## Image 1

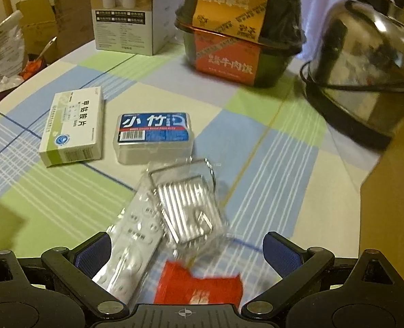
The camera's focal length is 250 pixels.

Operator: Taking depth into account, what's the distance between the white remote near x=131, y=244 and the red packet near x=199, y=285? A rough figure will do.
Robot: about 65 millimetres
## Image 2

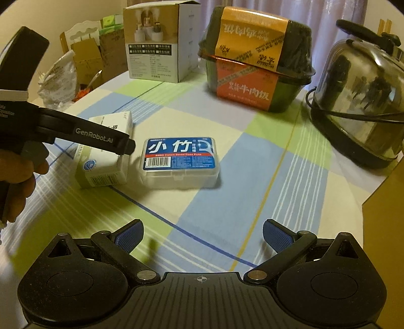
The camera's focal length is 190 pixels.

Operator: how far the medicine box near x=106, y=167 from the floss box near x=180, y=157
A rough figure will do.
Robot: about 85 millimetres
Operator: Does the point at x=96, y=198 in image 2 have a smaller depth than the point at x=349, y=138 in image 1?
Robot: yes
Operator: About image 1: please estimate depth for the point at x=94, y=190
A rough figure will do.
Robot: about 245 millimetres
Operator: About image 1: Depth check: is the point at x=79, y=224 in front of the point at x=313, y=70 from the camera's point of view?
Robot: yes
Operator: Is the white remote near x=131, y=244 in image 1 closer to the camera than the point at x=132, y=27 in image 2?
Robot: yes
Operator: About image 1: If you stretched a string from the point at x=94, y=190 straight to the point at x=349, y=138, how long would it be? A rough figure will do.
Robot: about 356 millimetres
